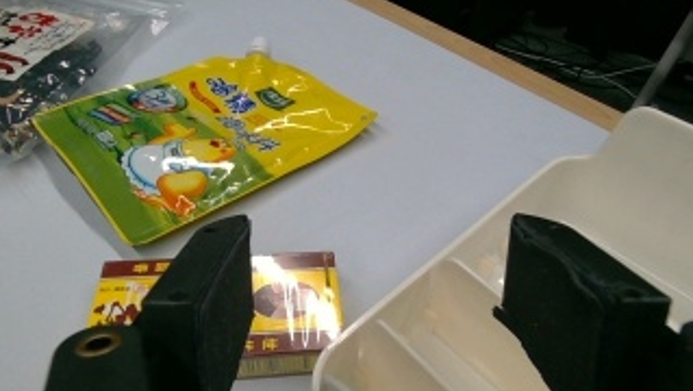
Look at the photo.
Could you check which is nearer to the camera, the spot at 681,361 or the divided tray at 637,203?
Options: the divided tray at 637,203 | the spot at 681,361
the spot at 681,361
Could you estimate how much farther the spot at 200,20 is from the camera than the spot at 303,72?
Options: 3 inches | 6 inches
3 inches
Tell me whether the spot at 179,313 is closer to the camera than the spot at 194,198.
Options: No | Yes
Yes
Depth of the spot at 394,85 from the viewer?
Options: 2 inches | 5 inches | 17 inches | 9 inches
17 inches
